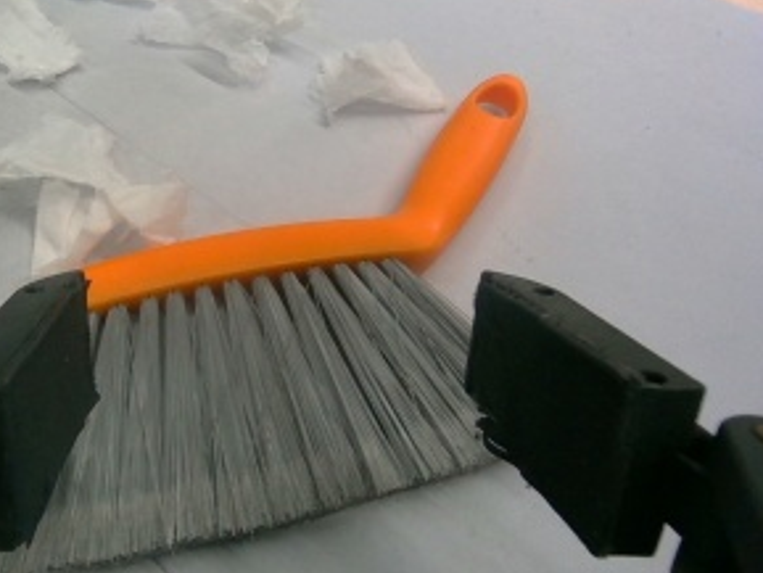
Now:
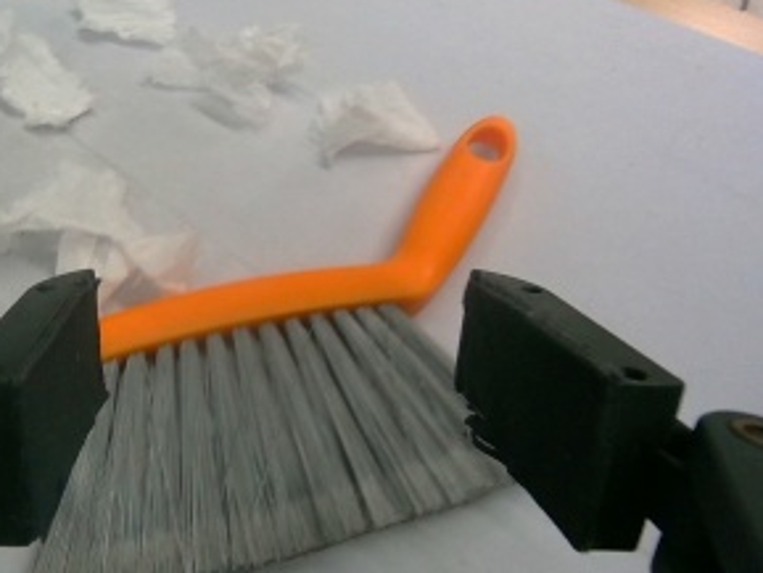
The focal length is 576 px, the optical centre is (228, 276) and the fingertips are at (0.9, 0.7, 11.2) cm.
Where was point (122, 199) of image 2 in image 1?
[108, 152]
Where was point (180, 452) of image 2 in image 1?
[163, 409]
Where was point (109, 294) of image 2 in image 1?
[91, 247]
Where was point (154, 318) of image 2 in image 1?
[138, 269]
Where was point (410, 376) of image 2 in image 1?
[416, 334]
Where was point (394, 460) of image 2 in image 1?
[398, 421]
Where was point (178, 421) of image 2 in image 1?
[161, 376]
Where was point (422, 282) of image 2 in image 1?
[429, 236]
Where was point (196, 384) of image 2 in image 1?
[183, 338]
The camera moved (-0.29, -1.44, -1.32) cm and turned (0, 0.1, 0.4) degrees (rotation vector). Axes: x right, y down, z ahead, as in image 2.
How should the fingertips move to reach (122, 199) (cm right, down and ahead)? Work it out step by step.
In image 1: (108, 152)
Lens distortion: small
Corrected for the turn = (108, 152) rotated by (0, -0.1, -0.4) degrees = (106, 153)
Shift in y = 153 - 199 = -46 px
Pixels from centre = 153 - 276 = -123 px
Depth = (focal length * move down - pixels from centre * move ahead) / shift = (576 * (-1.44) - (-123) * (-1.32)) / (-46) = (-829.44 - 162.36) / (-46) = -991.8 / (-46) = 21.6 cm
Right of the camera = (x - centre x) * depth / focal length = (122 - 228) * 21.6 / 576 = -4.0 cm
Down from the camera = (y - centre y) * depth / focal length = (199 - 276) * 21.6 / 576 = -2.9 cm
Offset = (right, down, depth) - fingertips = (-4.0, -2.9, 21.6) - (0.9, 0.7, 11.2) = (-4.9, -3.6, 10.4) cm
Would the fingertips close on that exact spot? no
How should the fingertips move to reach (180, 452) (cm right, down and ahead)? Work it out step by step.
In image 1: (163, 409)
Lens distortion: small
Corrected for the turn = (163, 409) rotated by (0, -0.1, -0.4) degrees = (163, 409)
Shift in y = 409 - 452 = -43 px
Pixels from centre = 409 - 276 = 133 px
Depth = (focal length * move down - pixels from centre * move ahead) / shift = (576 * (-1.44) - 133 * (-1.32)) / (-43) = (-829.44 - (-175.56)) / (-43) = -653.88 / (-43) = 15.2 cm
Right of the camera = (x - centre x) * depth / focal length = (180 - 228) * 15.2 / 576 = -1.3 cm
Down from the camera = (y - centre y) * depth / focal length = (452 - 276) * 15.2 / 576 = 4.6 cm
Offset = (right, down, depth) - fingertips = (-1.3, 4.6, 15.2) - (0.9, 0.7, 11.2) = (-2.2, 3.9, 4.0) cm
Would the fingertips close on that exact spot? no
